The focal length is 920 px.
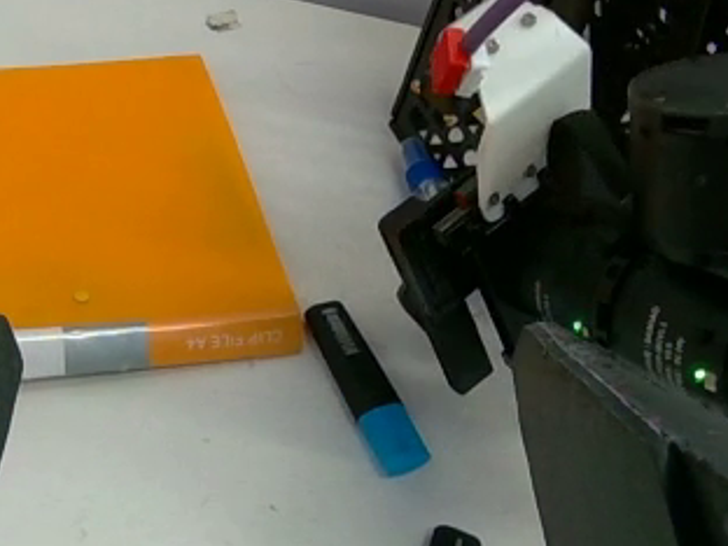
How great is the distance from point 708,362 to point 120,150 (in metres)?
0.363

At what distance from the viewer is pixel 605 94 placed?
0.553m

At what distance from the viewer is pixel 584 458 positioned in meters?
0.118

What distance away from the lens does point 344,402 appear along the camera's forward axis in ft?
1.597

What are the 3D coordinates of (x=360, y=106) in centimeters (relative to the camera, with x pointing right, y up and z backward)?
(-0.3, 11.9, -65.1)

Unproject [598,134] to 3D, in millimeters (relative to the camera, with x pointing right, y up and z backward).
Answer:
(91, 55, -365)

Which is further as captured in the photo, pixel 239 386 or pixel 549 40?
pixel 239 386

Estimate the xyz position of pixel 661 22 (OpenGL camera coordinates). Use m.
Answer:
(0.157, 0.133, -0.492)

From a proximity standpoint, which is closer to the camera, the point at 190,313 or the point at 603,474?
the point at 603,474

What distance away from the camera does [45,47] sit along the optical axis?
607mm

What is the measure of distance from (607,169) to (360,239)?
230 mm

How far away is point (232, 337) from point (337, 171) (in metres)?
0.166

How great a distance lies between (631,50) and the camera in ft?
1.699

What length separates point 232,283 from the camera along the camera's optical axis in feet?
1.626

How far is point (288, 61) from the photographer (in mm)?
664

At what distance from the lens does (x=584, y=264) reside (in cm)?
35.3

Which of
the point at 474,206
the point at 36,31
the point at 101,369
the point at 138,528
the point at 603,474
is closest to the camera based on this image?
the point at 603,474

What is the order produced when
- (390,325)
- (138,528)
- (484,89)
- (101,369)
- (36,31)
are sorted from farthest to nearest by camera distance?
1. (36,31)
2. (390,325)
3. (101,369)
4. (138,528)
5. (484,89)

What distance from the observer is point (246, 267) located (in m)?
0.506

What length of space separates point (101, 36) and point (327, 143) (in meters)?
0.180

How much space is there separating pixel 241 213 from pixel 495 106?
22.7 centimetres

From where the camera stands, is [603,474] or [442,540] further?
[442,540]

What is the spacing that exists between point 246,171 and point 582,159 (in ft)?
0.826
